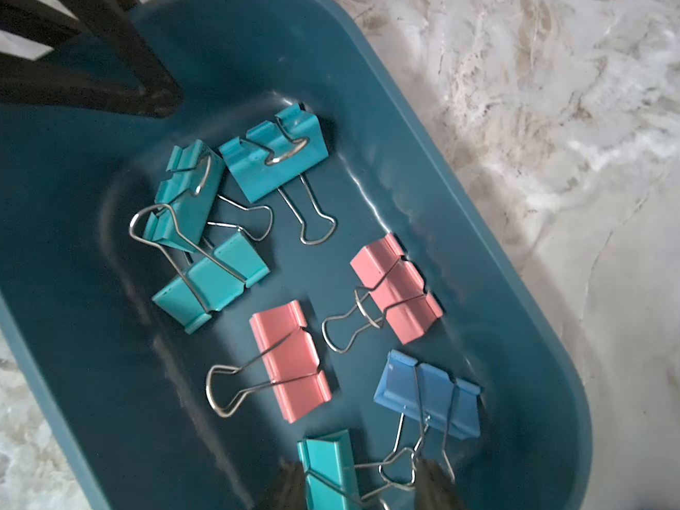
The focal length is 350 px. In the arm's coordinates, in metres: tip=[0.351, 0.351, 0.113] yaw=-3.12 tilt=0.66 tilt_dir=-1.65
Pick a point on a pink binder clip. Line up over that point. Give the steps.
Pink binder clip: at (283, 338)
Spot straight below the gripper: (349, 416)
Offset right in the picture ≈ -0.034 m
Offset up in the picture ≈ 0.038 m
Picture right, in the arm's axes = (cos(yaw), sin(yaw)) = (cos(-3.12), sin(-3.12)) = (-1.000, -0.022)
Picture up, in the arm's axes = (-sin(yaw), cos(yaw)) = (0.022, -1.000)
Move = offset right × picture right + offset up × picture up = -0.034 × (-1.000, -0.022) + 0.038 × (0.022, -1.000) = (0.035, -0.037) m
Goal = tip + move = (0.351, 0.351) + (0.035, -0.037) = (0.386, 0.314) m
Distance to move = √(0.035² + (-0.037)²) = 0.051 m
Lined up before moving (within 0.02 m)? 0.051 ≥ 0.02, so no
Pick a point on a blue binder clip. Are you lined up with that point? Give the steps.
Blue binder clip: at (269, 156)
Spot straight below the gripper: (349, 416)
Offset right in the picture ≈ -0.043 m
Offset up in the picture ≈ 0.122 m
Picture right, in the arm's axes = (cos(yaw), sin(yaw)) = (cos(-3.12), sin(-3.12)) = (-1.000, -0.022)
Picture up, in the arm's axes = (-sin(yaw), cos(yaw)) = (0.022, -1.000)
Move = offset right × picture right + offset up × picture up = -0.043 × (-1.000, -0.022) + 0.122 × (0.022, -1.000) = (0.046, -0.121) m
Goal = tip + move = (0.351, 0.351) + (0.046, -0.121) = (0.397, 0.230) m
Distance to move = √(0.046² + (-0.121)²) = 0.129 m
Lined up (within 0.02 m)? 0.129 ≥ 0.02, so no
